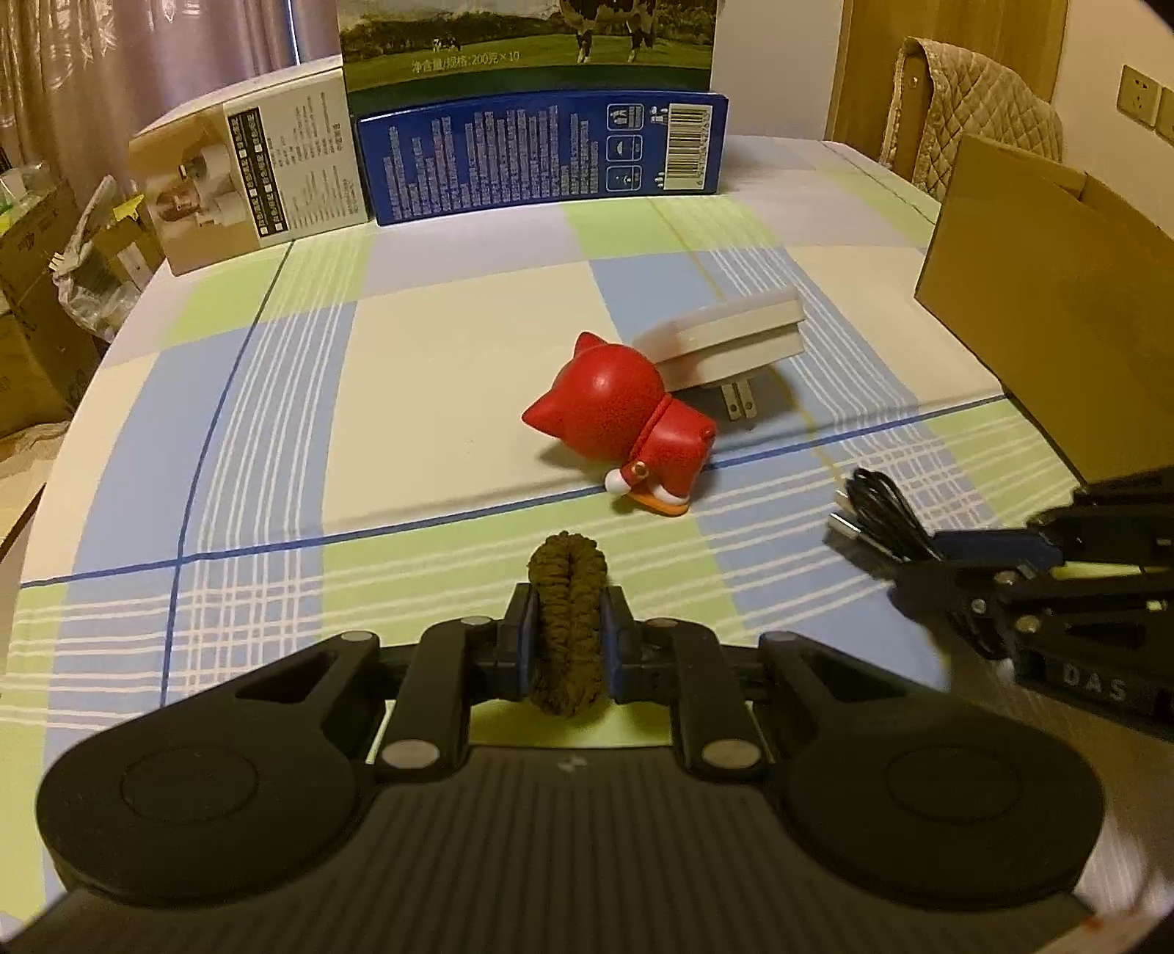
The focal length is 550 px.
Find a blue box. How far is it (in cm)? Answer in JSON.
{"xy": [593, 144], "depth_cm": 35.2}
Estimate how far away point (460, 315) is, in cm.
28.5
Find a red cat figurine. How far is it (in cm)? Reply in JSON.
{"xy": [605, 405], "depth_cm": 19.1}
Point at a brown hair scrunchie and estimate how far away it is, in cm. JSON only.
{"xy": [569, 568], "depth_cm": 15.5}
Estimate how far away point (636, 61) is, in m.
0.310
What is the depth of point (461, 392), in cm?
24.5
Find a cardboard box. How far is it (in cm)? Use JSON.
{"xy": [1004, 243], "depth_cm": 21.7}
